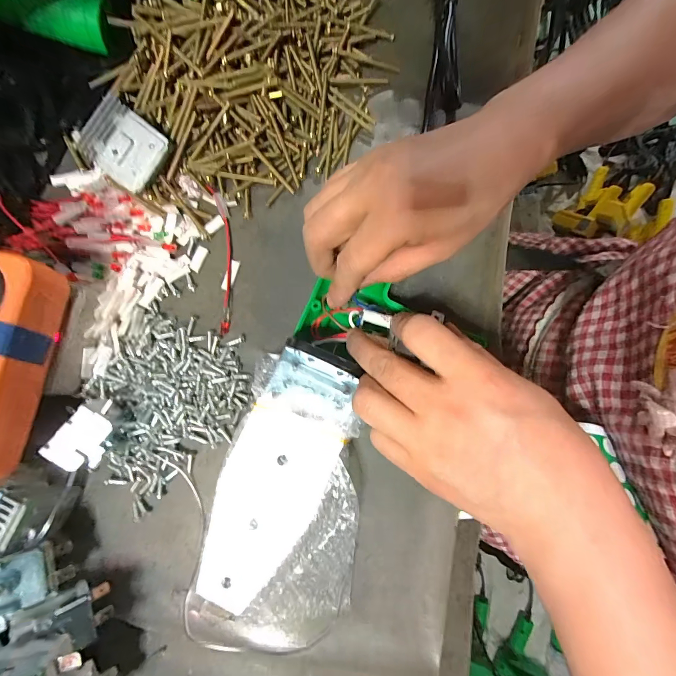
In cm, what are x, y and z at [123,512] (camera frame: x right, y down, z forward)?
(-14.4, 11.7, 23.1)

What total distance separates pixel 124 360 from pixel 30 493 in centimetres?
9.5

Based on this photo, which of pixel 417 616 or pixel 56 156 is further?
pixel 56 156

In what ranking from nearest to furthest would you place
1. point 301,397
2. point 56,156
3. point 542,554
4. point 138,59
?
1. point 542,554
2. point 301,397
3. point 138,59
4. point 56,156

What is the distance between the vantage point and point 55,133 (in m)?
0.277

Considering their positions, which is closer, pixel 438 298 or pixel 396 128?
pixel 438 298

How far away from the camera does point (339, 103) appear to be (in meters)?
0.273

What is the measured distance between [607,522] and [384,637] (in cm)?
15.1

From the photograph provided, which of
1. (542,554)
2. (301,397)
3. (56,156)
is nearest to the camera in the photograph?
(542,554)

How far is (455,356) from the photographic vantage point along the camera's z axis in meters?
0.161

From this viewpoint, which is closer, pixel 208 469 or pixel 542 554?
pixel 542 554

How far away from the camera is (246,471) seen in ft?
0.687

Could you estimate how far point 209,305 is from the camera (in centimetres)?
25.4

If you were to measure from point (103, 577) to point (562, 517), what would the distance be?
0.273 meters

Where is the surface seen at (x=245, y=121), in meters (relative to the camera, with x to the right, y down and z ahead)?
(-0.070, -0.163, 0.258)

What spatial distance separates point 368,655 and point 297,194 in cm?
31.4

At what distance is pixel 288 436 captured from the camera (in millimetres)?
208

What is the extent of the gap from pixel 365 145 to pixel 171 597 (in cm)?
34.9

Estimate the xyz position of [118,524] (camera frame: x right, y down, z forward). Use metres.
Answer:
(-0.147, 0.125, 0.230)

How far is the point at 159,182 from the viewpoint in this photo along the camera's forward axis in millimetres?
257

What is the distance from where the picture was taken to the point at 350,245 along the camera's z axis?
0.610 ft

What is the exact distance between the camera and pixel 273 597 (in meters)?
0.195

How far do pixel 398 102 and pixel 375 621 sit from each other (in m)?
0.377
